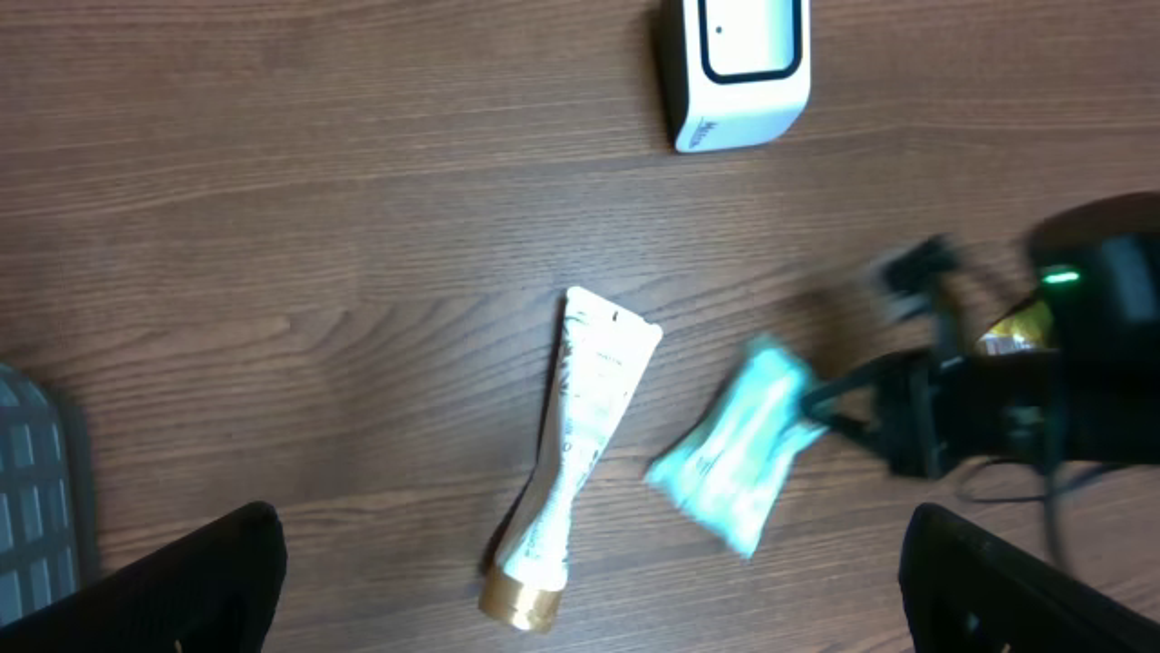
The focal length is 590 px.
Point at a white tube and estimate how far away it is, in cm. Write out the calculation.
Position in the image: (609, 338)
Edges: (498, 618), (617, 306)
Size in the image = sqrt((617 - 498)^2 + (618 - 306)^2) = 334 px
Real size ≈ 21.0 cm
Distance = focal length * real size / size in the image = 590 * 21.0 / 334 = 37.1 cm
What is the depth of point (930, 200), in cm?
47.4
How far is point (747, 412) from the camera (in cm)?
40.5
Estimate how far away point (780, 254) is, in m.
0.448
